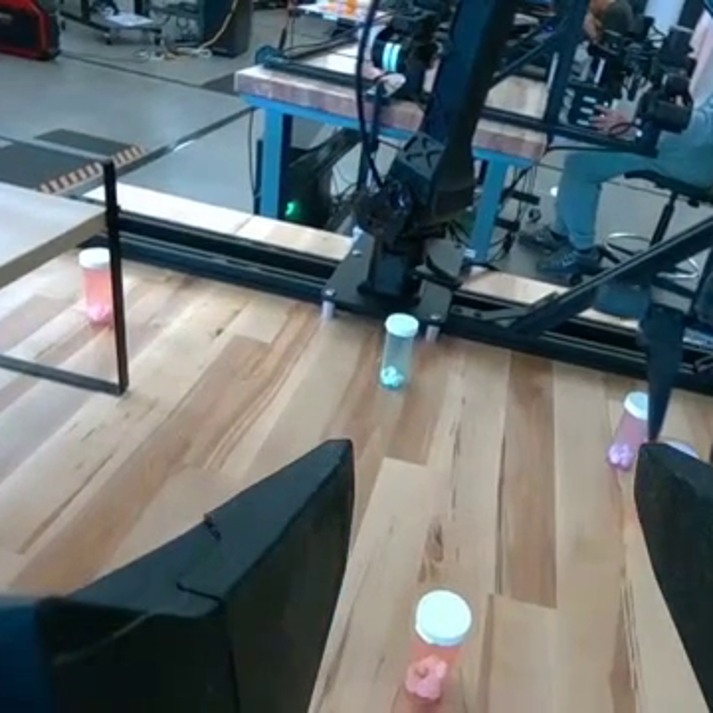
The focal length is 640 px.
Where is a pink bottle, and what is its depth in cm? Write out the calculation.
Location: (96, 313)
Edge pixels: (94, 248), (99, 323)
Apparent size = sqrt((99 - 94)**2 + (323 - 248)**2) = 75 px
Actual size ~ 6.5 cm
Depth = focal length * actual size / apparent size = 640 * 6.5 / 75 = 55.5 cm
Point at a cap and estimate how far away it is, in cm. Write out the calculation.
Location: (442, 614)
Edge pixels: (442, 591), (442, 646)
Apparent size = 646 - 591 = 55 px
Actual size ~ 2.5 cm
Depth = focal length * actual size / apparent size = 640 * 2.5 / 55 = 29.1 cm
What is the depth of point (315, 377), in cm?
54.9
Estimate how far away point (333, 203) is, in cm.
243.2
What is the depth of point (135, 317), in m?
0.572
